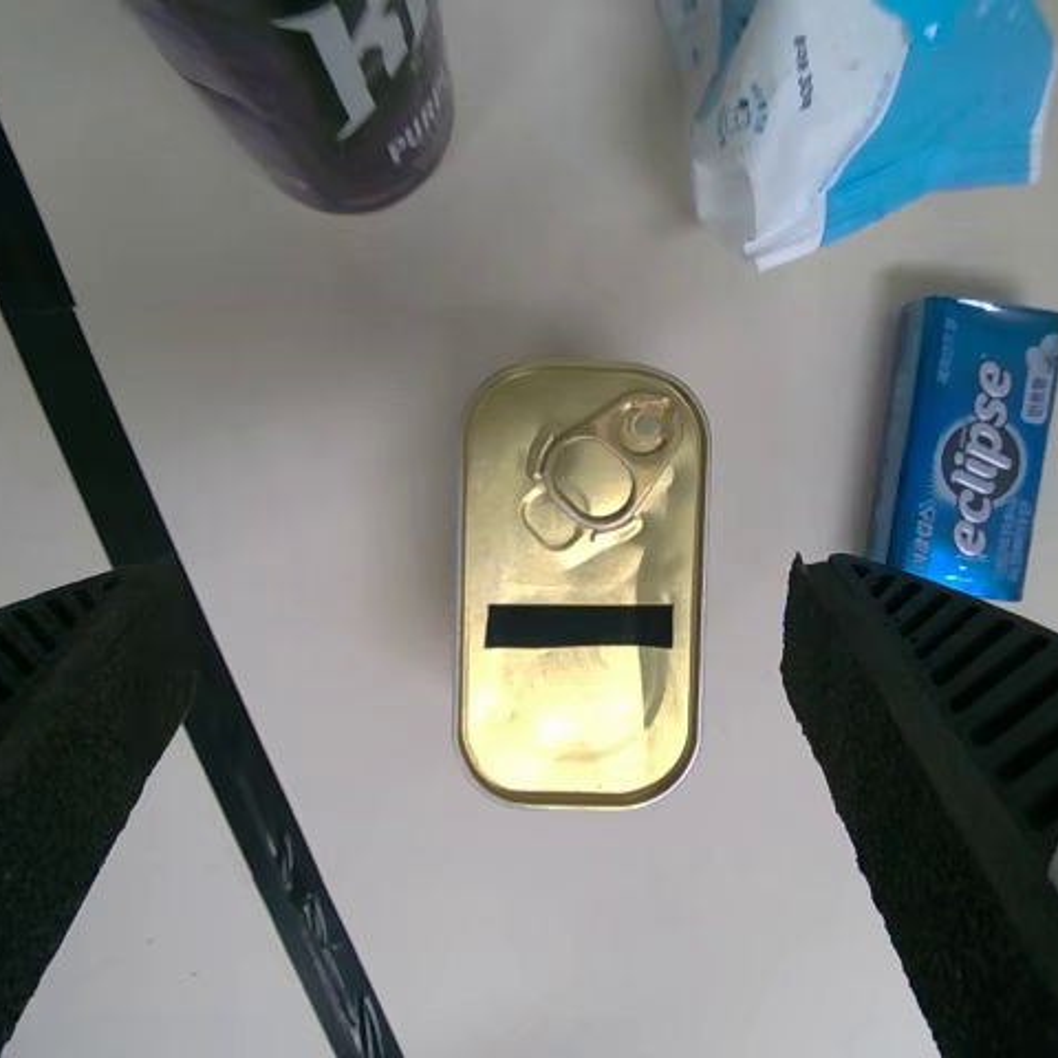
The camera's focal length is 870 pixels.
[request] If you measured the gold tin near column 580, row 569 with a tape, what would you get along its longest side? Round it.
[reply] 0.10 m
[request] How wide does the gold tin near column 580, row 569 measure? Round it.
[reply] 0.05 m
[request] Can you see whether the gold tin near column 580, row 569 or the bench near column 340, row 662 is farther from the camera?
[reply] the bench
